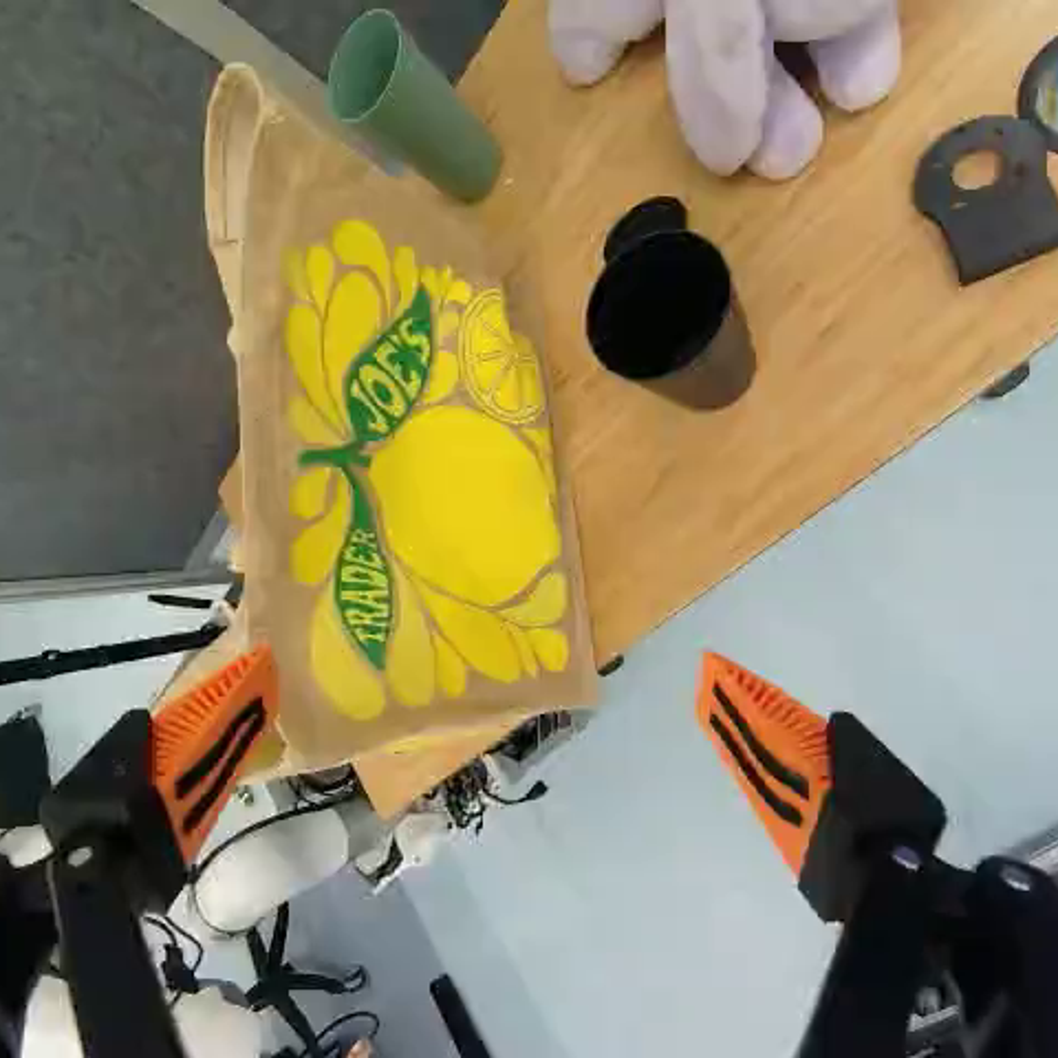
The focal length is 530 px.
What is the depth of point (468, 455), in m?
0.458
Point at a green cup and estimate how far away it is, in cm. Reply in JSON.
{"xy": [389, 93], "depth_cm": 43.0}
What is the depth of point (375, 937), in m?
1.775
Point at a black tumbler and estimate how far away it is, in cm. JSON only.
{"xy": [668, 329], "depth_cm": 41.2}
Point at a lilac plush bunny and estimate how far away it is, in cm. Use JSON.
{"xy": [746, 115], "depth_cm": 35.5}
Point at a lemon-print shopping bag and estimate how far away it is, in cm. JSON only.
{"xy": [408, 556], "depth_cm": 41.2}
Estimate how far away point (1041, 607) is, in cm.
81.1
